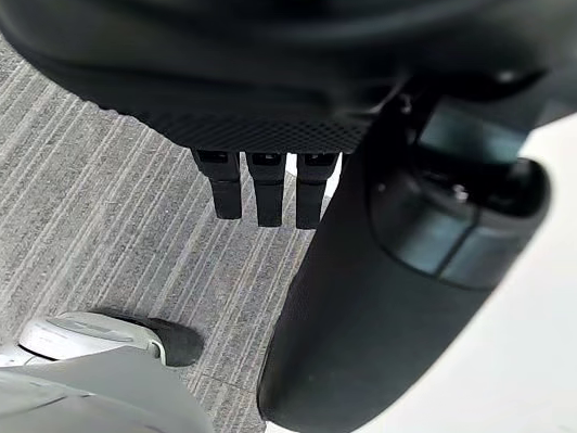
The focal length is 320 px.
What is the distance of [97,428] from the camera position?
13.1cm

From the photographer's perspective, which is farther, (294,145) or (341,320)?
(294,145)

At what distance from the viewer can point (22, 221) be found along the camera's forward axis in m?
0.521

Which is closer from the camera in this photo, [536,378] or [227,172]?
[227,172]

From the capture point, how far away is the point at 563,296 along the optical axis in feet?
0.851

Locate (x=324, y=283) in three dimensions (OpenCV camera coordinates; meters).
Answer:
(0.007, 0.013, 0.059)

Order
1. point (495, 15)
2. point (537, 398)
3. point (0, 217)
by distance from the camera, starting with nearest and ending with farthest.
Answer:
point (495, 15) → point (537, 398) → point (0, 217)

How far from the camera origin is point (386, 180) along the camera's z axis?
49mm

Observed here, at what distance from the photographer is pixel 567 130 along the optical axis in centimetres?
34.8

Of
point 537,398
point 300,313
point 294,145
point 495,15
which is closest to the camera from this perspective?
point 495,15

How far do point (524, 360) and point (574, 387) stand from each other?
1.61 inches

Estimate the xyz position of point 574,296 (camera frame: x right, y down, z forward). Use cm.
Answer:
(22.8, 6.4, 25.3)

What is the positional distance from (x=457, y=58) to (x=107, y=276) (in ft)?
1.994

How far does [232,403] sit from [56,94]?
62.6 centimetres

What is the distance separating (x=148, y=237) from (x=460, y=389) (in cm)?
52.1

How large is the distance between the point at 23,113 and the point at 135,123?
173 millimetres

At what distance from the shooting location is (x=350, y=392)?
0.066m

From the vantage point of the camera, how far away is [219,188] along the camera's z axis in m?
0.148

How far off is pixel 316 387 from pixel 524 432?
267 mm

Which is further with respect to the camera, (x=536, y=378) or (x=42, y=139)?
(x=42, y=139)

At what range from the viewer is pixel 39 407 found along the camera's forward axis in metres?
0.133

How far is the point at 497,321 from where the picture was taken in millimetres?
297

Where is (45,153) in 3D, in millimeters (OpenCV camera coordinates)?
(-410, -105, 561)
